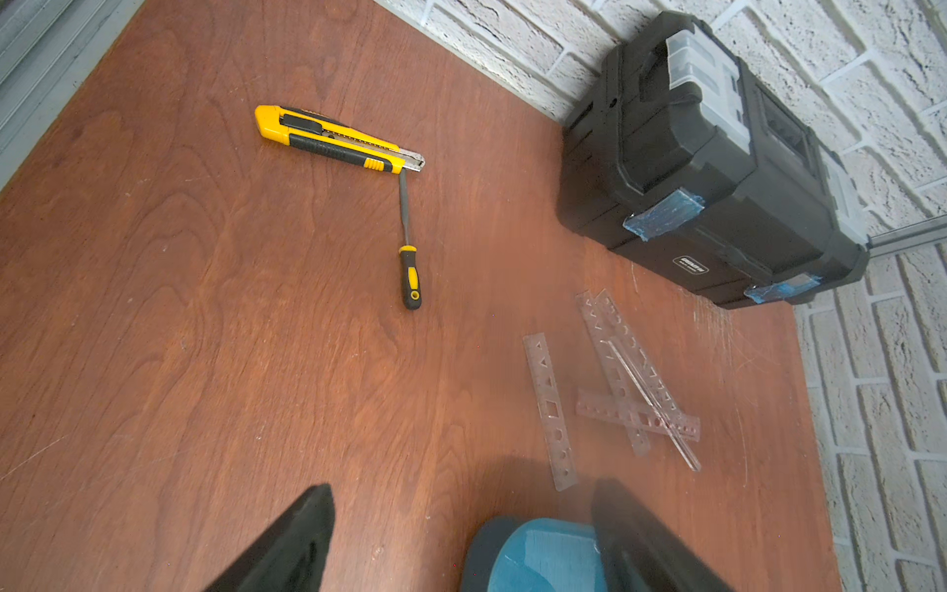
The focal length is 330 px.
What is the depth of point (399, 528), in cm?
28.3
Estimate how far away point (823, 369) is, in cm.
68.2
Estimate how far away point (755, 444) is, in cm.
53.6
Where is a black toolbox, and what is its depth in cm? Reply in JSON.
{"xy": [705, 186], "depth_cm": 35.9}
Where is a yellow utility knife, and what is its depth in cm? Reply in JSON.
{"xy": [297, 128], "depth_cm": 31.2}
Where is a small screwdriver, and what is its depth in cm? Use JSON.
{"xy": [409, 270], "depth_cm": 32.9}
